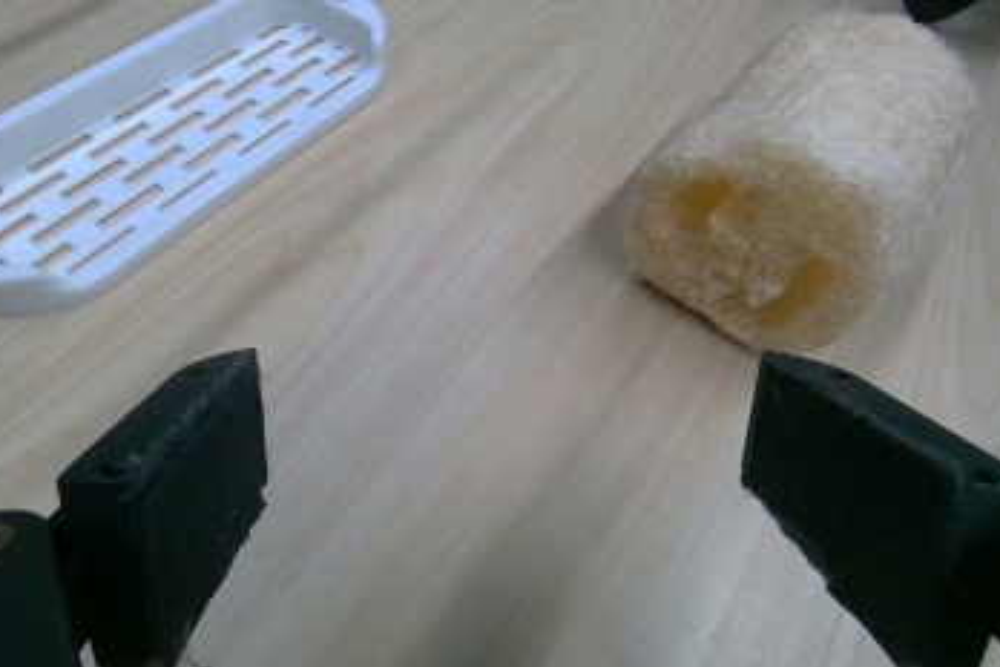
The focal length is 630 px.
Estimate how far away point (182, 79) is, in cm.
22.4
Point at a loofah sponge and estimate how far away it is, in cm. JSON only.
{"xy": [788, 194], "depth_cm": 13.1}
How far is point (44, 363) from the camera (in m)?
0.163
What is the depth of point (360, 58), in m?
0.233
